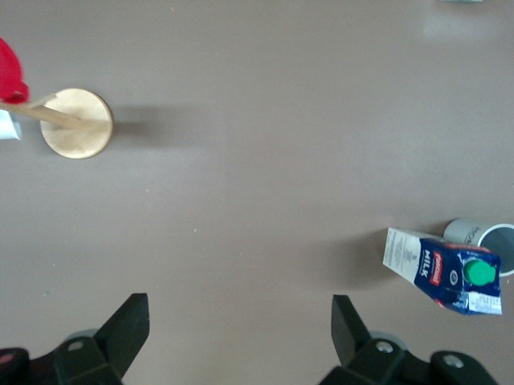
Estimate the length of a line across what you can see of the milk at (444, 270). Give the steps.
Real span: about 8.4 cm
Opposite edges: (437, 302), (451, 242)
Span in the image = sqrt((451 - 437)^2 + (302 - 242)^2) = 62 px
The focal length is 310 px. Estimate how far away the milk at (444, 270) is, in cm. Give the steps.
Depth = focal length * real span / span in the image = 310 * 8.4 / 62 = 42.0 cm
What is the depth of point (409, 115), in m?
0.572
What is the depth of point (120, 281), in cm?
58.3
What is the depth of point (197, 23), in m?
0.556
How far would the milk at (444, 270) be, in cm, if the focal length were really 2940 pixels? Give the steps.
Depth = focal length * real span / span in the image = 2940 * 8.4 / 62 = 398.3 cm
